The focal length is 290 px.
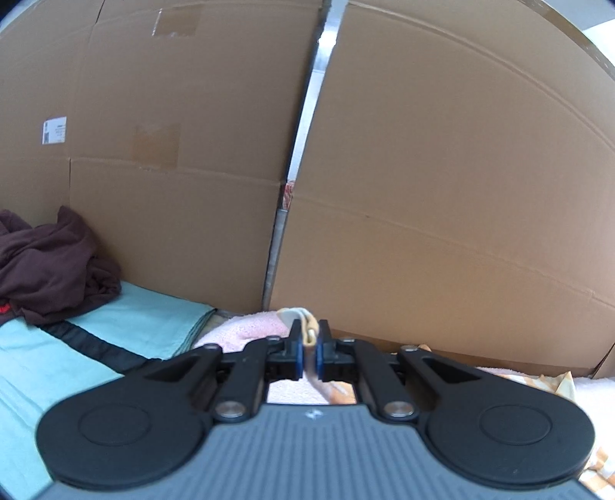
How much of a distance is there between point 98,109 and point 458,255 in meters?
0.486

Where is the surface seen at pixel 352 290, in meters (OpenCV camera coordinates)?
(0.038, 0.033, 0.299)

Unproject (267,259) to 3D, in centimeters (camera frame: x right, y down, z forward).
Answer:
(-5.4, 0.0, 31.6)

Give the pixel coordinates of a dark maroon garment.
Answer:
[50,265]

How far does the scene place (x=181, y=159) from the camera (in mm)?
289

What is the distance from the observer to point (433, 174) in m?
0.246

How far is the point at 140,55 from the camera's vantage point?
24.3cm

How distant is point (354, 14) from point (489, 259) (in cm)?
28.6

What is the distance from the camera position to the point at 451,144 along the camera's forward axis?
0.768ft

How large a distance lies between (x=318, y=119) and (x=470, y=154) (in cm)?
14.8

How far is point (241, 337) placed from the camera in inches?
10.93

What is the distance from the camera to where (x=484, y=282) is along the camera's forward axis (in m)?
0.278

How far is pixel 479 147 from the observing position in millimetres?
230

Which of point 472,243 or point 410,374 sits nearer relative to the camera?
point 410,374

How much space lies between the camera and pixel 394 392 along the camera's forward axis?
0.221 feet

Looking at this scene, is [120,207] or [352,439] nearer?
[352,439]

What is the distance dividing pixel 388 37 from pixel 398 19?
2.7 centimetres

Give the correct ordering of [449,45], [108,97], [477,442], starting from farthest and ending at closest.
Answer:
1. [108,97]
2. [449,45]
3. [477,442]
